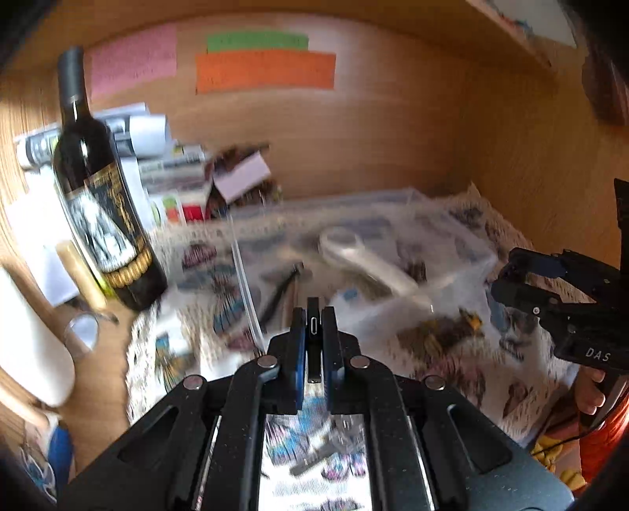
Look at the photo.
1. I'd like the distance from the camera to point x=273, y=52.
Approx. 0.249 m.
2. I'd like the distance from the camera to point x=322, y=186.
Approx. 0.418 m.
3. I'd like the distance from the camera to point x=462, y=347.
Approx. 0.208 m.
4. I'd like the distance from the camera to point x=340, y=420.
Approx. 0.157 m.
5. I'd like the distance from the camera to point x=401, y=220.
Approx. 0.387 m.
